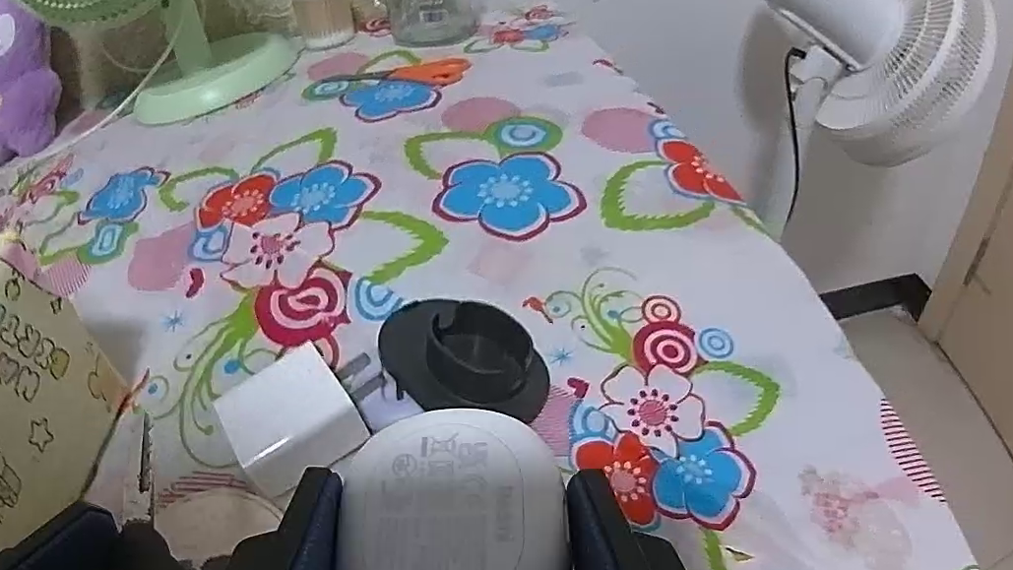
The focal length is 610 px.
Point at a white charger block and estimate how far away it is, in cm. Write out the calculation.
Pixel: (286, 419)
Edge pixels: (237, 458), (343, 389)
Size in pixels = sqrt((343 - 237)^2 + (458 - 389)^2) = 126 px
Physical size ≈ 4.4 cm
Depth = focal length * physical size / size in pixels = 610 * 4.4 / 126 = 21.3 cm
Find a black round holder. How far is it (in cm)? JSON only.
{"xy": [445, 352], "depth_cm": 21.4}
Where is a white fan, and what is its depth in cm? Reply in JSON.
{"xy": [904, 36], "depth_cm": 44.8}
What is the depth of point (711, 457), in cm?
19.9
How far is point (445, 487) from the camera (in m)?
0.109
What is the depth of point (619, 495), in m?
0.194
